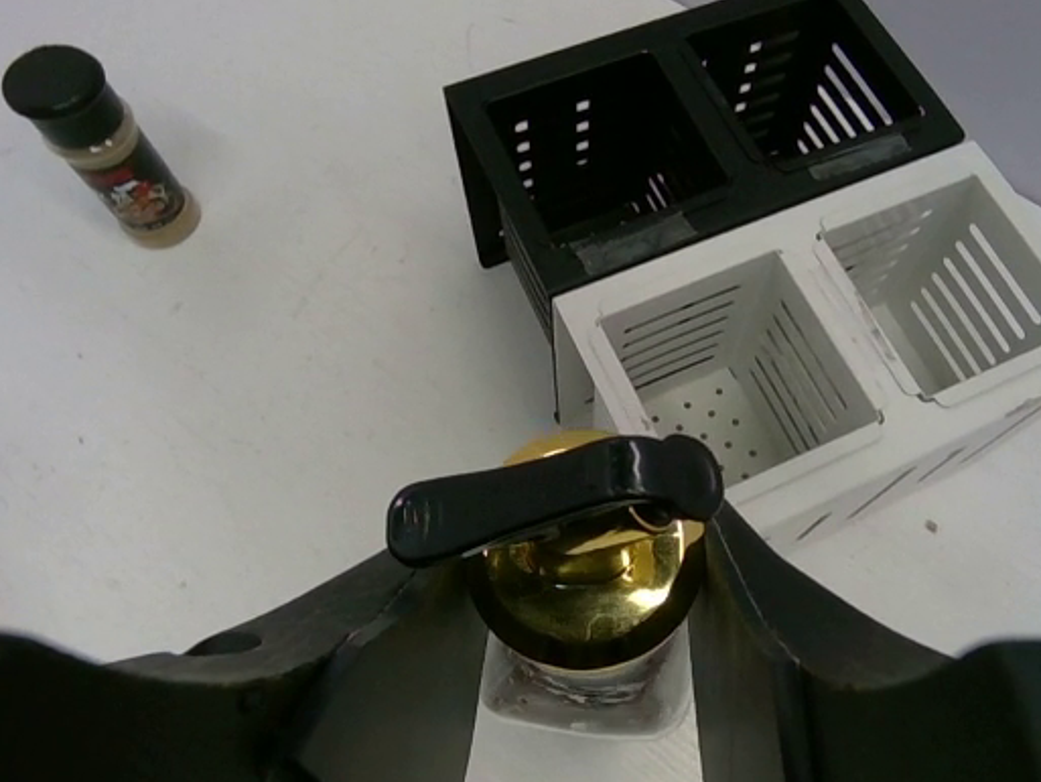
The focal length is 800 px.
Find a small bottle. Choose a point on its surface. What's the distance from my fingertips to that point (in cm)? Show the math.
Where the fingertips would meet: pixel (591, 503), depth ≈ 14.9 cm
Small bottle: pixel (53, 86), depth ≈ 34.3 cm
Forward = object depth - fingertip depth = 34.3 - 14.9 = 19.4 cm
Right of the fingertips ≈ -24.3 cm
Down from the fingertips ≈ -16.0 cm
Straight-line distance = sqrt(forward^2 + right^2 + down^2) = sqrt(19.4^2 + (-24.3)^2 + (-16.0)^2) = 35.0 cm
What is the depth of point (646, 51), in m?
0.333
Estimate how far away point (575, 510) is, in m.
0.086
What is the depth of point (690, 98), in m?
0.323
